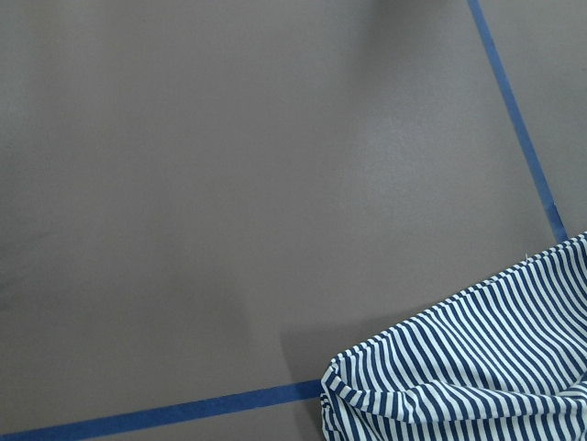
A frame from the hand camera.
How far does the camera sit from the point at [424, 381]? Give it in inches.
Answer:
The z-distance from the camera to the point at [424, 381] is 10.1 inches.
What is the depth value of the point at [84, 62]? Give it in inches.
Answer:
The camera sees the point at [84, 62] at a depth of 12.5 inches.
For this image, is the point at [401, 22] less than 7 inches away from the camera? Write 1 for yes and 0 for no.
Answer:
0
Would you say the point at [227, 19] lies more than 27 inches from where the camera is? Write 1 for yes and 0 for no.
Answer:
0
